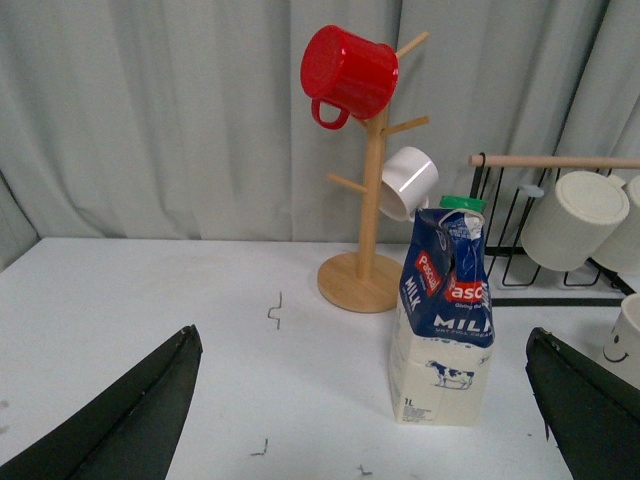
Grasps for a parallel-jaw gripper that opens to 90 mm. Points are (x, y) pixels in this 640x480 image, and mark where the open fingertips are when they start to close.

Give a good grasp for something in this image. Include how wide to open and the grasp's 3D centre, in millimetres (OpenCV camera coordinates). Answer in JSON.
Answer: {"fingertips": [[401, 250], [505, 248]], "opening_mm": 78, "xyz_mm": [99, 2, 293]}

